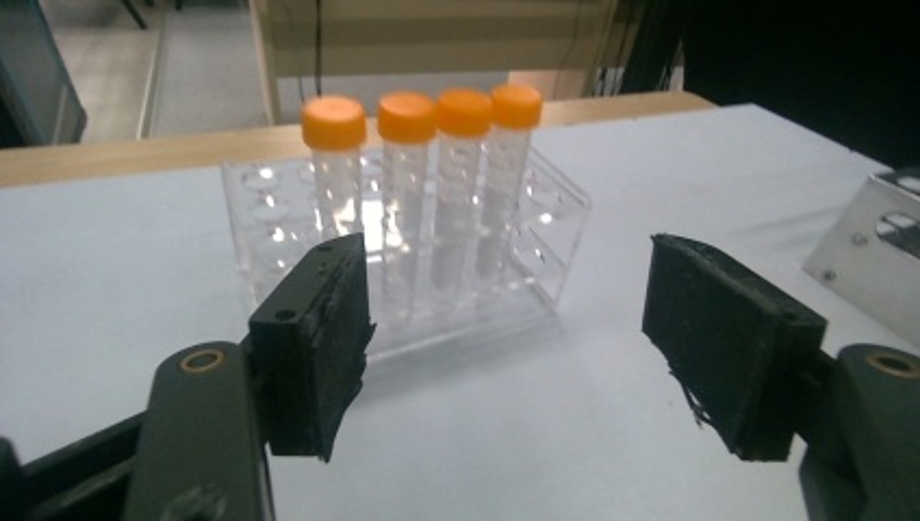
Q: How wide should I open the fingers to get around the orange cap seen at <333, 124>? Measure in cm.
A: Roughly 2.0cm.
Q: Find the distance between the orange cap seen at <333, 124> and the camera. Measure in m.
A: Roughly 0.150m from the viewpoint.
